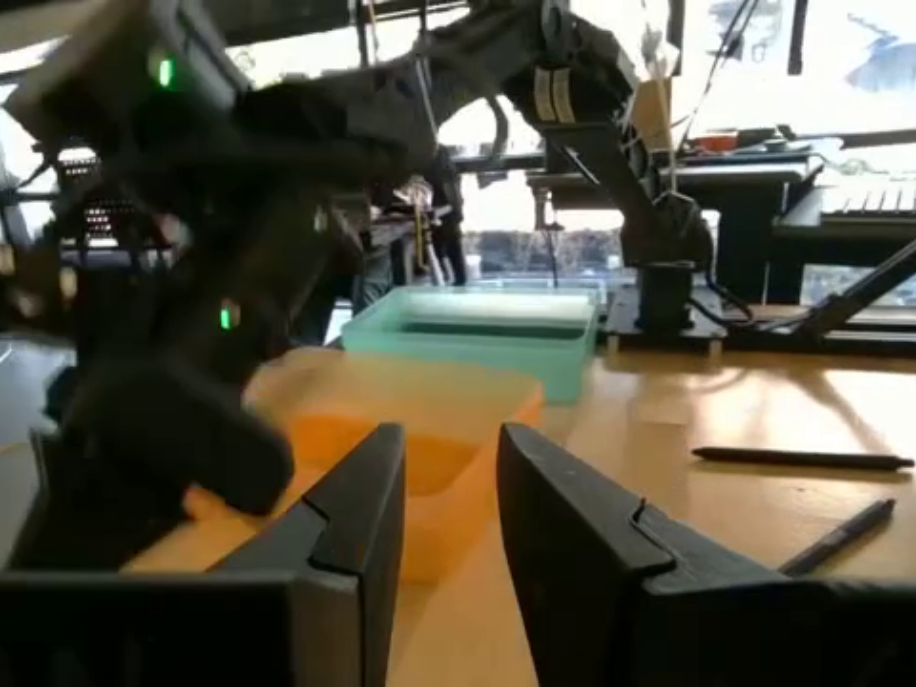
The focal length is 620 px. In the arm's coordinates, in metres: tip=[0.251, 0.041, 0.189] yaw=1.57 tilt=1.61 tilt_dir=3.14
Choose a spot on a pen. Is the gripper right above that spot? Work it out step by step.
Pen: at (871, 518)
Going straight down, the gripper lands: below the image
Offset right in the image ~ 0.285 m
Offset up in the image ~ 0.247 m
Image right, in the arm's axes = (cos(yaw), sin(yaw)) = (cos(1.57), sin(1.57)) = (0.001, 1.000)
Image up, in the arm's axes = (-sin(yaw), cos(yaw)) = (-1.000, 0.001)
Move = offset right * image right + offset up * image up = 0.285 * (0.001, 1.000) + 0.247 * (-1.000, 0.001) = (-0.247, 0.285) m
Goal = tip + move = (0.251, 0.041) + (-0.247, 0.285) = (0.004, 0.326) m
Distance to move = sqrt((-0.247)**2 + 0.285**2) = 0.377 m
Lined up (within 0.02 m)? 0.377 >= 0.02, so no
